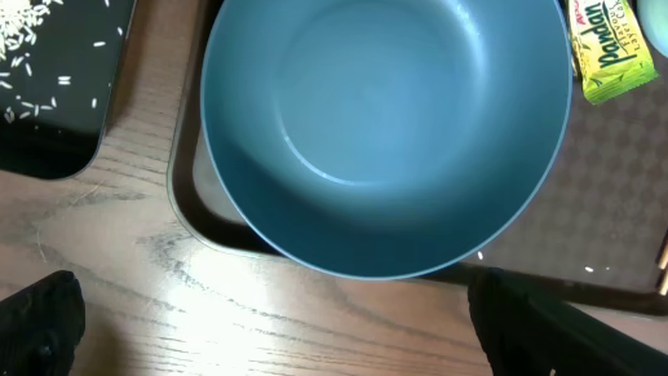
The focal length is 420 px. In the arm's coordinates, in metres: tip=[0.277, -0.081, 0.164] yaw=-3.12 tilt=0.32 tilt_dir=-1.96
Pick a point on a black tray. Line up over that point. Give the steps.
Black tray: pixel (594, 221)
Spot straight below the gripper: (239, 165)
Error right in the image ≈ 0.259 m
Error up in the image ≈ -0.053 m
Image right, in the arm's axes = (cos(yaw), sin(yaw)) = (cos(-3.12), sin(-3.12)) = (-1.000, -0.022)
Image up, in the arm's axes = (-sin(yaw), cos(yaw)) = (0.022, -1.000)
Move = error right * image right + error up * image up = 0.259 * (-1.000, -0.022) + (-0.053) * (0.022, -1.000) = (-0.260, 0.047) m
Goal = tip + move = (0.277, -0.081) + (-0.260, 0.047) = (0.017, -0.034) m
Length of the move = sqrt((-0.260)^2 + 0.047^2) = 0.264 m
Lined up already (within 0.02 m)? 0.264 >= 0.02, so no
